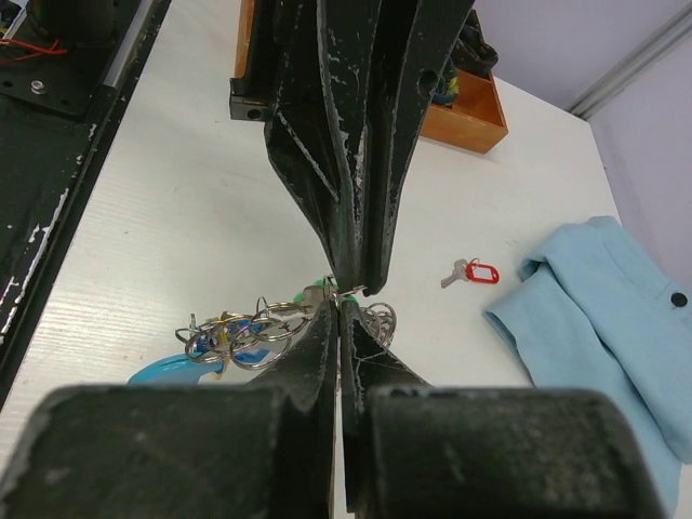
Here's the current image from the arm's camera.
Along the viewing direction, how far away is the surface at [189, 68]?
Around 0.429m

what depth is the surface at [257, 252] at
Around 0.372m

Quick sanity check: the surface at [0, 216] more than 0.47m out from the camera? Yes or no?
No

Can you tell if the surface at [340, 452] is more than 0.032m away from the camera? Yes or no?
Yes

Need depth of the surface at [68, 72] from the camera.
Around 0.357m

